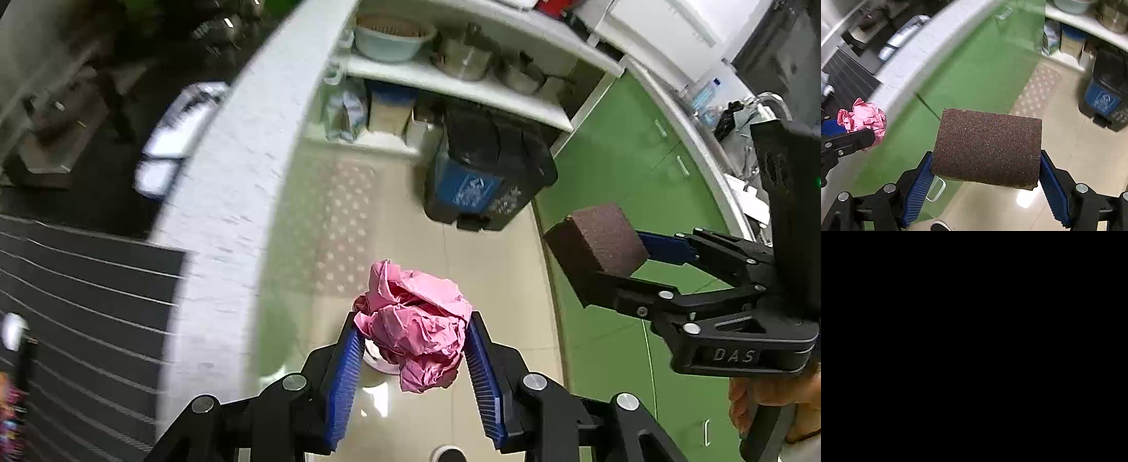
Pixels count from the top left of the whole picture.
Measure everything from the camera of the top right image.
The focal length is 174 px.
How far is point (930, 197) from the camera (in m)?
0.566
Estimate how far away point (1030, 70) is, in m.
1.072
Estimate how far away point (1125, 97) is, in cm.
62.1
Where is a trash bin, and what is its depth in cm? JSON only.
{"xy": [1119, 93], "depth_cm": 62.9}
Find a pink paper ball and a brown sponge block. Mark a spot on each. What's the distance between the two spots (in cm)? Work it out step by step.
Pink paper ball: at (865, 119), depth ≈ 13.4 cm
Brown sponge block: at (989, 149), depth ≈ 10.6 cm
Offset in the image plane ≈ 11.5 cm
Depth offset = 13.4 − 10.6 = 2.8 cm
Straight-line distance = √(offset in the image plane² + depth offset²) = √(11.5² + 2.8²) = 11.8 cm
